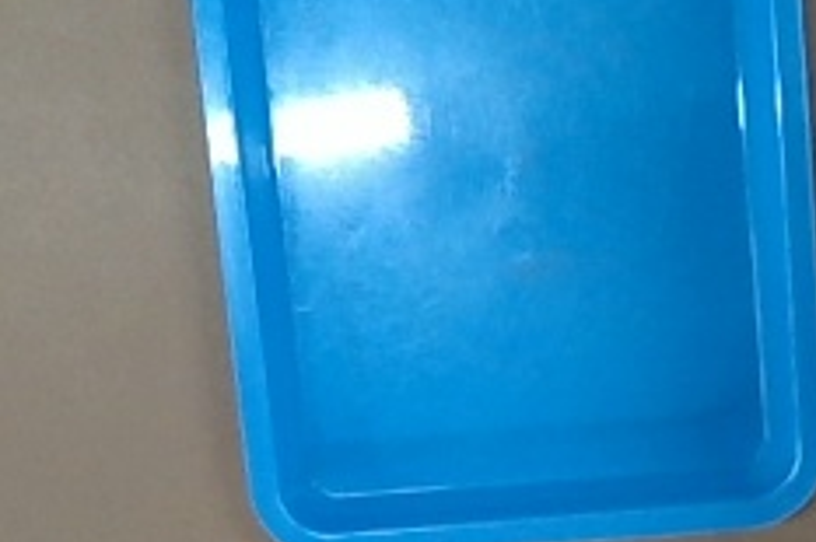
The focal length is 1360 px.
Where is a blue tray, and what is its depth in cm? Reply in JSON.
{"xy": [506, 33], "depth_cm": 61.6}
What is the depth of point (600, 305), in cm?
63.4
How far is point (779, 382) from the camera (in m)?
0.62
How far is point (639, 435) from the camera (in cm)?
64.2
